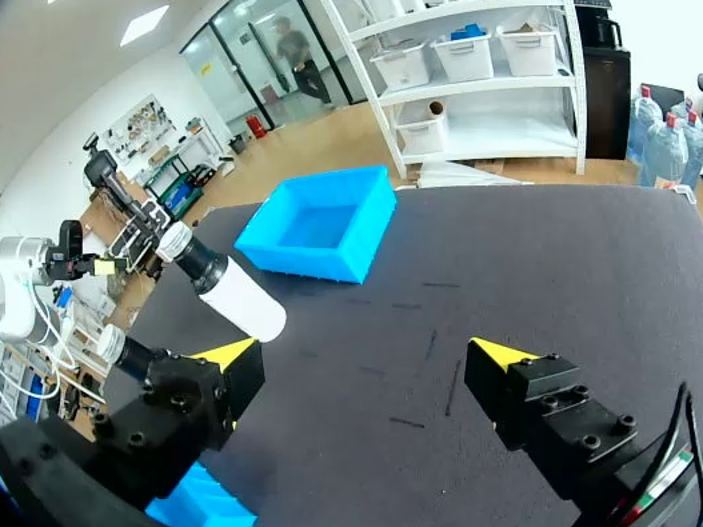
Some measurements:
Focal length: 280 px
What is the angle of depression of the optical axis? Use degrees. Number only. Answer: 44
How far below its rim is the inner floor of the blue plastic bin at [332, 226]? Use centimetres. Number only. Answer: 6.8
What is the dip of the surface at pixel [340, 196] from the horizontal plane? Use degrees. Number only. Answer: 83
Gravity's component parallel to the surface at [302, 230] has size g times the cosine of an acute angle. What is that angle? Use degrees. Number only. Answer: 87
